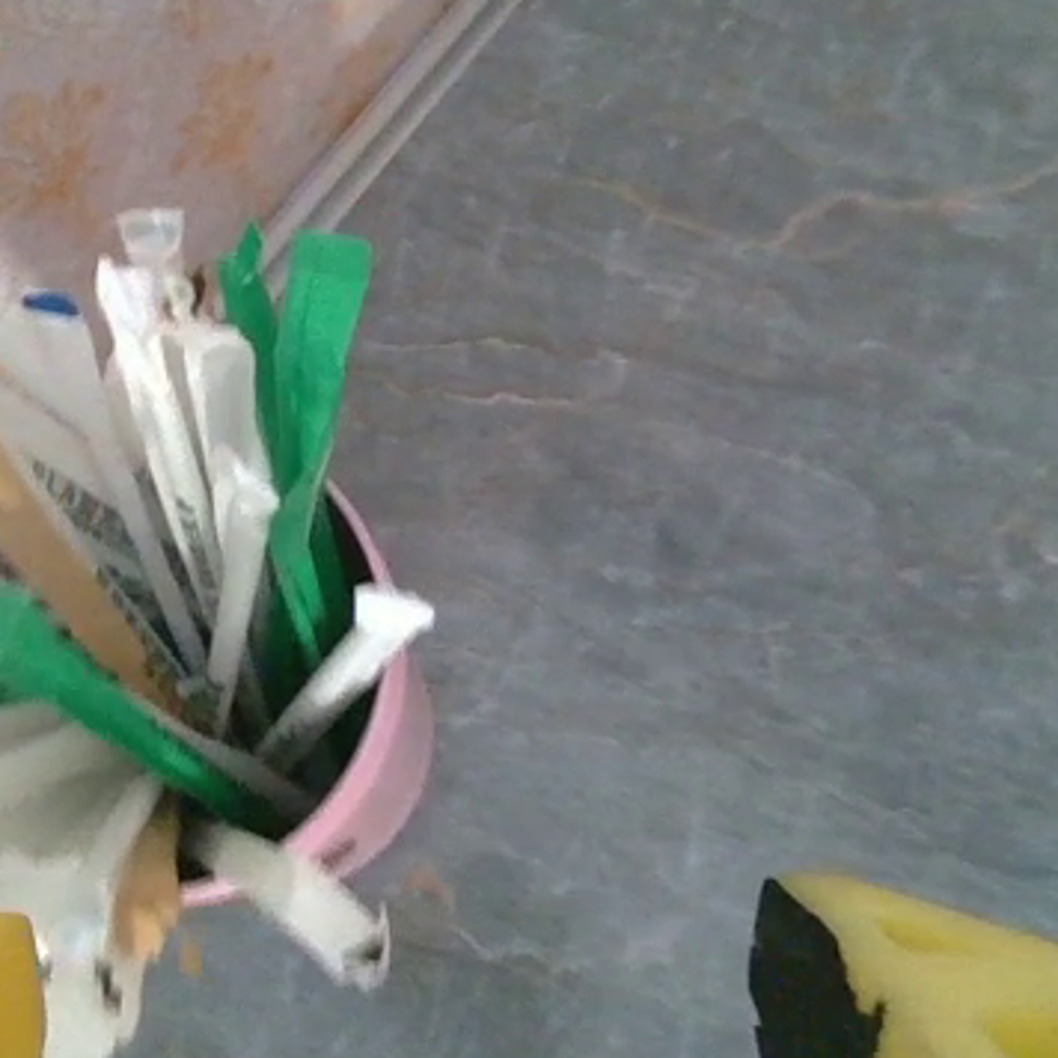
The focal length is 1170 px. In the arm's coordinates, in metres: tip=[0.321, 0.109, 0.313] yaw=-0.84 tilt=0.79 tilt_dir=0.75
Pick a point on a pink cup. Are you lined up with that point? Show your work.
Pink cup: pixel (355, 806)
Spot straight below the gripper: (426, 920)
Error right in the image ≈ -0.013 m
Error up in the image ≈ 0.024 m
Image right, in the arm's axes = (cos(yaw), sin(yaw)) = (cos(-0.84), sin(-0.84)) = (0.667, -0.745)
Image up, in the arm's axes = (-sin(yaw), cos(yaw)) = (0.745, 0.667)
Move = error right · image right + error up · image up = -0.013 · (0.667, -0.745) + 0.024 · (0.745, 0.667) = (0.009, 0.026) m
Target = tip + move = (0.321, 0.109) + (0.009, 0.026) = (0.330, 0.135) m
Distance to move = √(0.009² + 0.026²) = 0.028 m
Lined up (within 0.02 m)? 0.028 ≥ 0.02, so no
